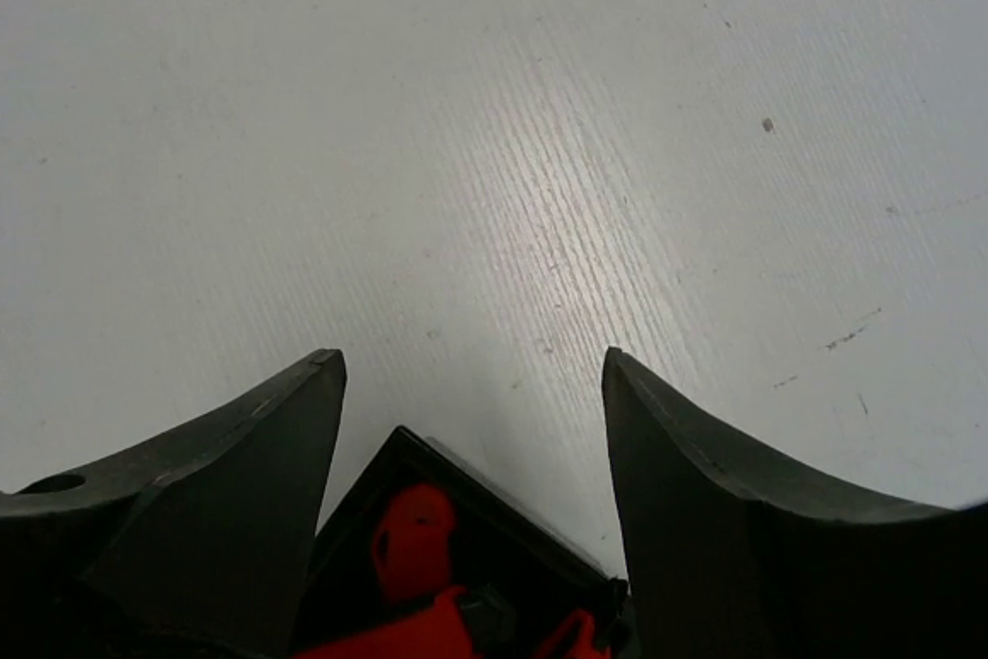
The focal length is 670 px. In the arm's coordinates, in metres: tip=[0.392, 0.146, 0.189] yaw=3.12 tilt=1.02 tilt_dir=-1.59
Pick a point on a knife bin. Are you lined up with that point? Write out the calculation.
Knife bin: pixel (406, 452)
Spot straight below the gripper: (486, 376)
Error right in the image ≈ -0.027 m
Error up in the image ≈ -0.029 m
Image right, in the arm's axes = (cos(yaw), sin(yaw)) = (cos(3.12), sin(3.12)) = (-1.000, 0.022)
Image up, in the arm's axes = (-sin(yaw), cos(yaw)) = (-0.022, -1.000)
Move = error right · image right + error up · image up = -0.027 · (-1.000, 0.022) + (-0.029) · (-0.022, -1.000) = (0.028, 0.028) m
Goal = tip + move = (0.392, 0.146) + (0.028, 0.028) = (0.420, 0.174) m
Length of the move = √(0.028² + 0.028²) = 0.040 m
Lined up (within 0.02 m)? 0.040 ≥ 0.02, so no
